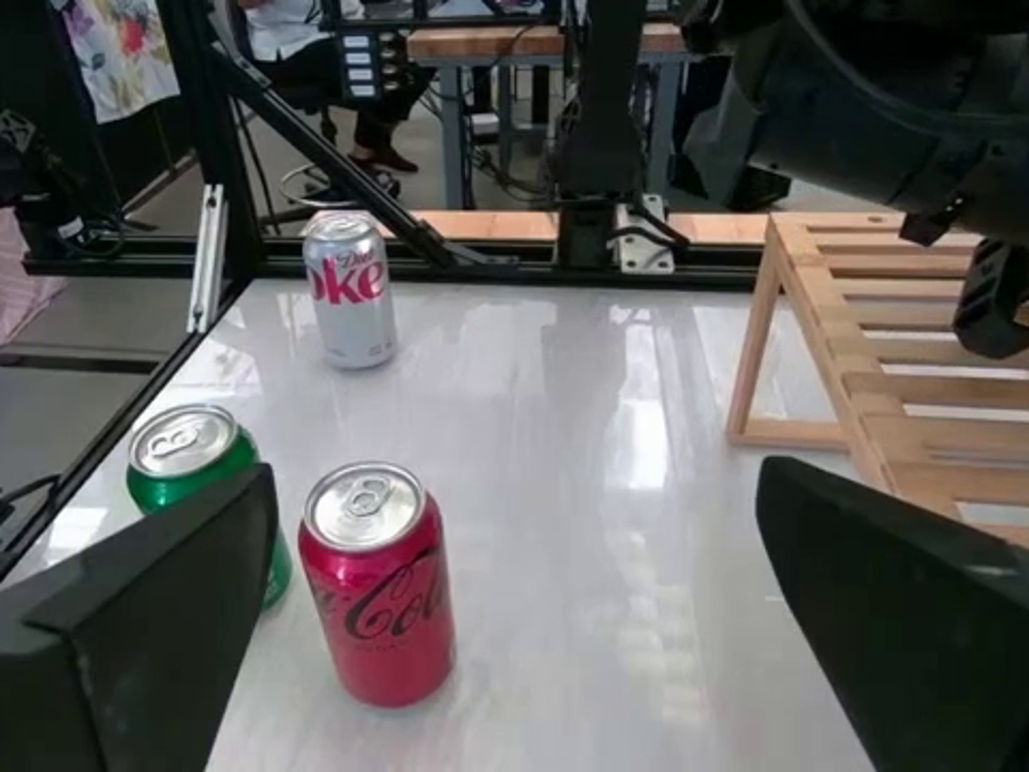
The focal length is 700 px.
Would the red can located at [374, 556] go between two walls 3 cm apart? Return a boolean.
False
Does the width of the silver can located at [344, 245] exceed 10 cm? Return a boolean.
False
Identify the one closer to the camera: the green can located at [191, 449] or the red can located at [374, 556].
The red can.
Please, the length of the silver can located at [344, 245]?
13.1 cm.
